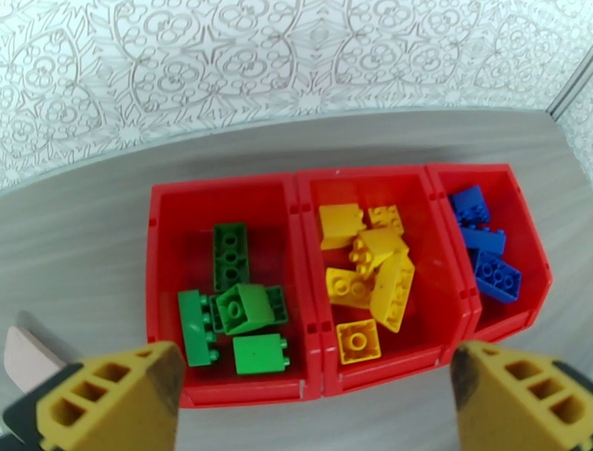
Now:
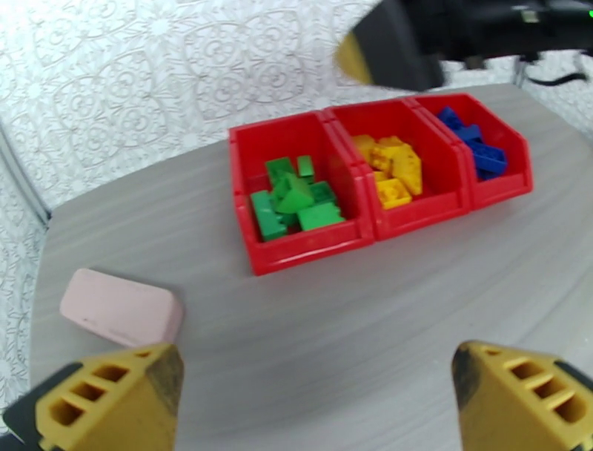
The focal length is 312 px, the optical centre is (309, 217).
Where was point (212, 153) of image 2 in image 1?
[150, 165]
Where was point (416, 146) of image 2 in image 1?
[415, 242]
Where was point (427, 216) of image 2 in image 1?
[390, 373]
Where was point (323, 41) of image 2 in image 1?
[330, 24]
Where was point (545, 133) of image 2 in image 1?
[571, 209]
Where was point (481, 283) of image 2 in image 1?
[422, 433]
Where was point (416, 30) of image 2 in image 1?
out of view
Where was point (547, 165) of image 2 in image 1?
[558, 265]
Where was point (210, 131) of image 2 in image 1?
[155, 125]
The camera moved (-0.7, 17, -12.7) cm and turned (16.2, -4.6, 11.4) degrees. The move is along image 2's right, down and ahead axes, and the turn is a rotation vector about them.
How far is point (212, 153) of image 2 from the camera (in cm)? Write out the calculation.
In image 1: (150, 165)
Lens distortion: too large to triangulate
Depth ≈ 46.7 cm
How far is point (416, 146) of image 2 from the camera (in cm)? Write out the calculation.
In image 1: (415, 242)
Lens distortion: too large to triangulate
Depth ≈ 38.2 cm
